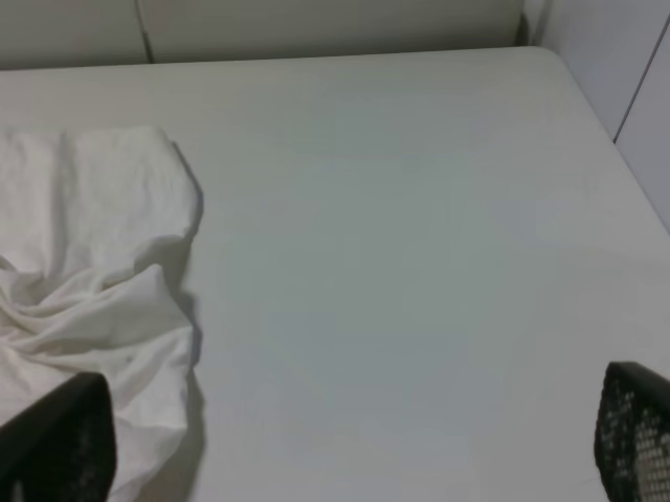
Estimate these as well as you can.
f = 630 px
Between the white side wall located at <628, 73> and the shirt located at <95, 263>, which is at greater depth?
The white side wall.

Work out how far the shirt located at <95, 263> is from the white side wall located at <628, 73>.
447 mm.

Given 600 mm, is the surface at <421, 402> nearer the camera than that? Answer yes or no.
Yes.

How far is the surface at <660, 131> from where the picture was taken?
482 mm.

